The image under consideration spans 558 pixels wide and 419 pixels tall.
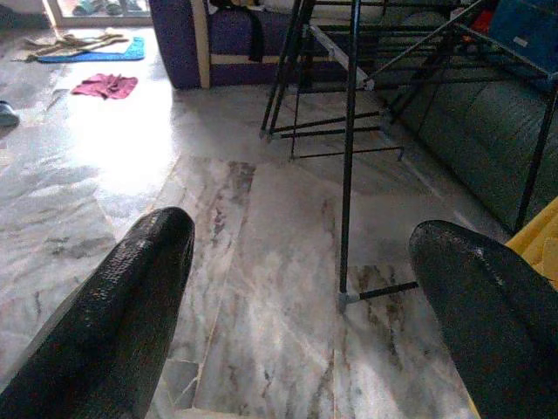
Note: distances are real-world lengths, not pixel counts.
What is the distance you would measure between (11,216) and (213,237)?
0.586 metres

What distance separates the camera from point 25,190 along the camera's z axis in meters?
1.101

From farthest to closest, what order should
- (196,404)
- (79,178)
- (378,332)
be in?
(79,178)
(378,332)
(196,404)

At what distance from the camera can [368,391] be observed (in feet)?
2.525

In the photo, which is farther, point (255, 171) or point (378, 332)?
point (255, 171)

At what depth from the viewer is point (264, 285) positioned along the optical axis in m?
0.934

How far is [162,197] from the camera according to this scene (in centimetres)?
113.1

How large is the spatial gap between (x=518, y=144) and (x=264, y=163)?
0.784 m

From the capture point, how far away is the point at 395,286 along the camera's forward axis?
92.5cm

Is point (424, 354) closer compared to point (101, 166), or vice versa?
point (424, 354)

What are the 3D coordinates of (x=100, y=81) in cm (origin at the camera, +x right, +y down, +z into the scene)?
(-83.1, -57.7, 161.5)

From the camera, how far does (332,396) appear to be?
0.756 meters

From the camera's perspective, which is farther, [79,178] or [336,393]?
[79,178]

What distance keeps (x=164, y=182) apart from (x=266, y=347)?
650 millimetres

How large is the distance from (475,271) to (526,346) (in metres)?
0.017

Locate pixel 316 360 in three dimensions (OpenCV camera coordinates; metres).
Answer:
(0.076, 0.345, 0.808)

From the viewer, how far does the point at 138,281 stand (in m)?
0.067

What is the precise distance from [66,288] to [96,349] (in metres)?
0.985

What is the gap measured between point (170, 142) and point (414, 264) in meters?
1.346

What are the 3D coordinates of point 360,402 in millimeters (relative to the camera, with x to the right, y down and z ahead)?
(165, 413, 752)

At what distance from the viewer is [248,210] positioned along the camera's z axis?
3.681ft

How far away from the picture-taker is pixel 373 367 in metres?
0.808

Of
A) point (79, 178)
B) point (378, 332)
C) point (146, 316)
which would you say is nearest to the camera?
point (146, 316)
